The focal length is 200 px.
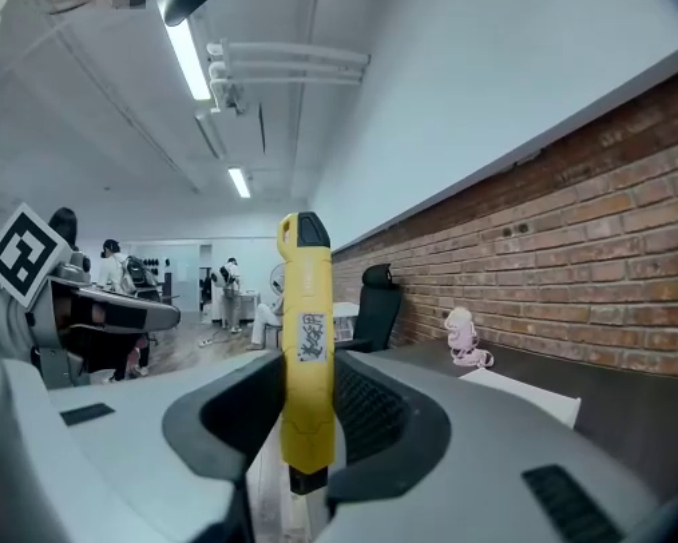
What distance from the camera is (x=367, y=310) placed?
4.963 ft

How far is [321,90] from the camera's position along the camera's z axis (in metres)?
1.708

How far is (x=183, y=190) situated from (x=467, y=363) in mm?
5528

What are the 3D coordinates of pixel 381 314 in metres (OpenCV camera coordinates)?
(0.285, 0.289, 1.336)

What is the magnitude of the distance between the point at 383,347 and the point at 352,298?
4.109ft

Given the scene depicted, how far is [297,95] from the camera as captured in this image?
177.1 cm

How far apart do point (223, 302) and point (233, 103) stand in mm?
3699

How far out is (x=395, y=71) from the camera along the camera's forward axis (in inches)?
36.31

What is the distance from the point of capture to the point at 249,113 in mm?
1740

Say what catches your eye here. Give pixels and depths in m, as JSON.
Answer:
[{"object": "slim yellow utility knife", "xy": [305, 335], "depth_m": 0.105}]

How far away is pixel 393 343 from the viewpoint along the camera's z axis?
1.529 meters

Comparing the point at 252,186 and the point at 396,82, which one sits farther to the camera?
the point at 252,186

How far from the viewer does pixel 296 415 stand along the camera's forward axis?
0.101 m

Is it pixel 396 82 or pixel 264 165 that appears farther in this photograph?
pixel 264 165

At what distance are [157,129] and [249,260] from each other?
3.184m

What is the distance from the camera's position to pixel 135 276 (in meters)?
1.452

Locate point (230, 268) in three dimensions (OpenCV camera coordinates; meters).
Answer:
(-2.250, -0.040, 3.839)

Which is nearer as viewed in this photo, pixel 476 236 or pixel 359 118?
pixel 476 236
